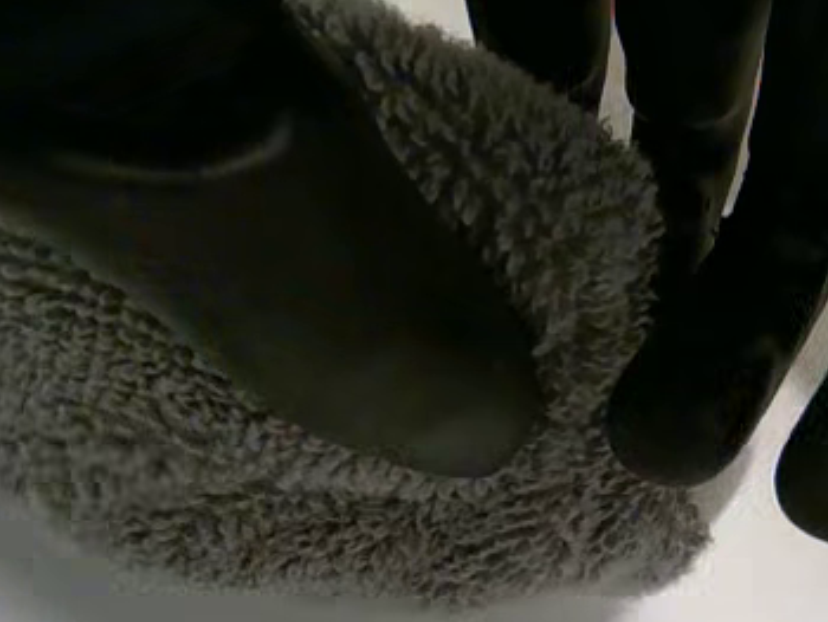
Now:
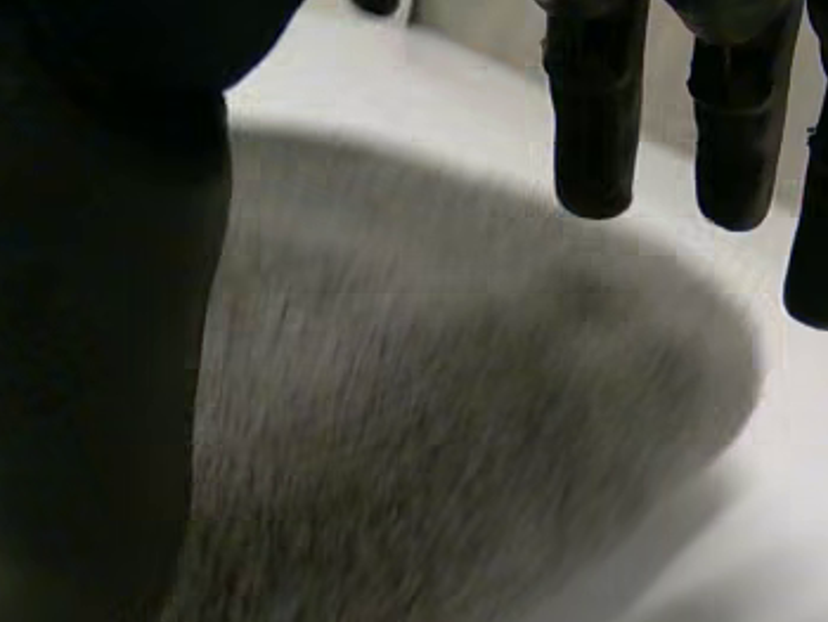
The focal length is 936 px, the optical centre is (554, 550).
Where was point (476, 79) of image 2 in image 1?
out of view
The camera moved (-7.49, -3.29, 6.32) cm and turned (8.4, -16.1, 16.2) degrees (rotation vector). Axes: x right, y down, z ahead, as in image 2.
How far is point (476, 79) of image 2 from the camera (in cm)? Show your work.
In image 1: out of view, so can't triangulate
Depth ≈ 72.4 cm
